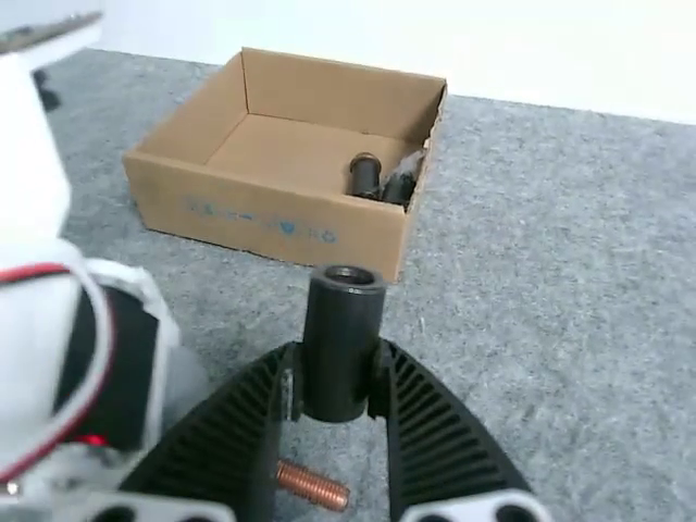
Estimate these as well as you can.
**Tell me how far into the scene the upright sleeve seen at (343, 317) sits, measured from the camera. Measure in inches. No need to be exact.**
Its depth is about 5 inches.

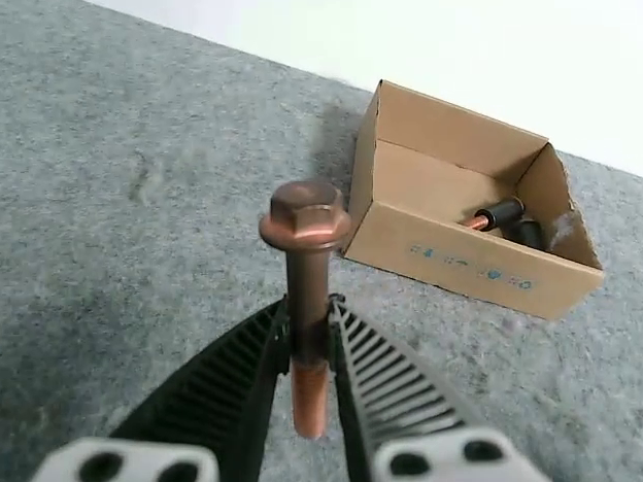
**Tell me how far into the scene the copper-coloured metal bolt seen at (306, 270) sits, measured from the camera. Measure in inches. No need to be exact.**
Its depth is about 4 inches.

